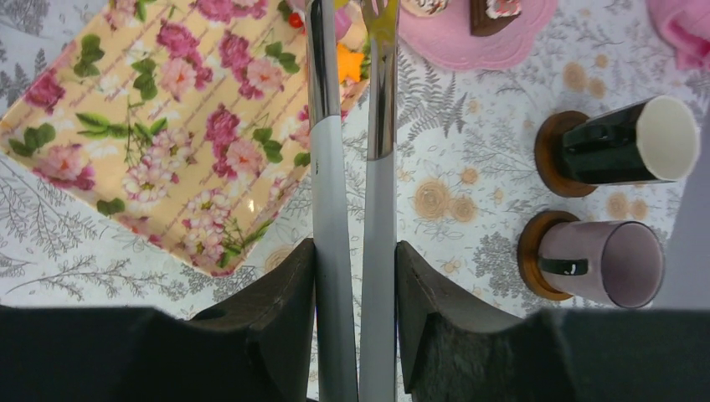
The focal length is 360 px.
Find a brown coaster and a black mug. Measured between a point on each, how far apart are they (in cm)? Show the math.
Brown coaster: pixel (548, 218), depth ≈ 43.3 cm
Black mug: pixel (635, 146), depth ≈ 33.4 cm
Offset across the image ≈ 7.6 cm
Depth offset = 43.3 - 33.4 = 9.9 cm
Straight-line distance = √(offset across the image² + depth offset²) = √(7.6² + 9.9²) = 12.5 cm
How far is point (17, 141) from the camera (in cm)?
28.3
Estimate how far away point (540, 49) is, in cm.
45.0
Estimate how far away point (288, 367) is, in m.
0.08
